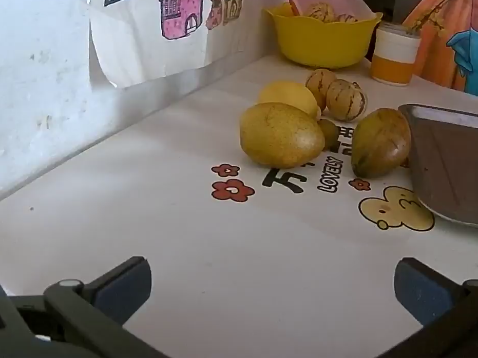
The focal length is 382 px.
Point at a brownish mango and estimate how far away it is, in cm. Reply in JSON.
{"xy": [382, 142], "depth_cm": 30.1}
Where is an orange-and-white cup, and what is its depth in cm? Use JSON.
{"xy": [396, 57], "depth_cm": 61.5}
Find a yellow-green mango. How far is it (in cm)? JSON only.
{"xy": [281, 135], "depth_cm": 28.4}
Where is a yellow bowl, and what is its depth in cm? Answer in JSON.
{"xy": [324, 38], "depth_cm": 60.1}
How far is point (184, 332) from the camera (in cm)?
15.8
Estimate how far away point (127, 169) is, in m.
0.273
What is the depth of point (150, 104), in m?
0.384
